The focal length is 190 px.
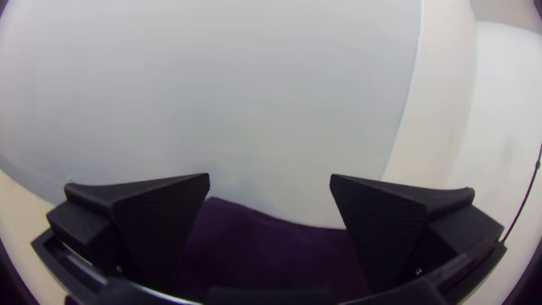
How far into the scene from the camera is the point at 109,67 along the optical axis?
0.23 metres

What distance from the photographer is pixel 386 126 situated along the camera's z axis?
1.500 ft

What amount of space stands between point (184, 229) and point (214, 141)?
0.26 meters

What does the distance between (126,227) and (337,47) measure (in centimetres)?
40.0

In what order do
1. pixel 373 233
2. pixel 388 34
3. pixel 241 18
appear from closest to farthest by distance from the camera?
pixel 373 233
pixel 241 18
pixel 388 34

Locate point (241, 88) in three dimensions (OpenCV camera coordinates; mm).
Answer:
(-50, -67, 313)

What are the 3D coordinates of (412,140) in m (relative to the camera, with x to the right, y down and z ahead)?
(0.466, 0.036, 0.515)

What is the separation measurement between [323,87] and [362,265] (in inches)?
13.12

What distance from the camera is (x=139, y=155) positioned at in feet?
0.93

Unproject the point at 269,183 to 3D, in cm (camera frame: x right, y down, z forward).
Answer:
(-0.4, 11.1, 38.6)

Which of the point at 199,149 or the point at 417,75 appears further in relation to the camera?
the point at 417,75

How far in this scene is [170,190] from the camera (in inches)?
2.64

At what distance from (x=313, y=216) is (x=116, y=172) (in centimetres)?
46.7

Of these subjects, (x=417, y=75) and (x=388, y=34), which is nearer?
(x=388, y=34)

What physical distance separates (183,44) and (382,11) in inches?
17.58

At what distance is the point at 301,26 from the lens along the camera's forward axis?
31.0cm

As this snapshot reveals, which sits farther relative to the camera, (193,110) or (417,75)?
(417,75)

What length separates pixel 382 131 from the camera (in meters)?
0.46

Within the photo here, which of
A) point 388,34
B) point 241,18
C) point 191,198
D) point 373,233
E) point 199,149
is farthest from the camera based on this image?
point 388,34

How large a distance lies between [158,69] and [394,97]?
1.773 ft

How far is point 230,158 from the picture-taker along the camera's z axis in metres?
0.34

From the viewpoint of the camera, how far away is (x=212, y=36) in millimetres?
272

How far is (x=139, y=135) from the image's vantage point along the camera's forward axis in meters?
0.28
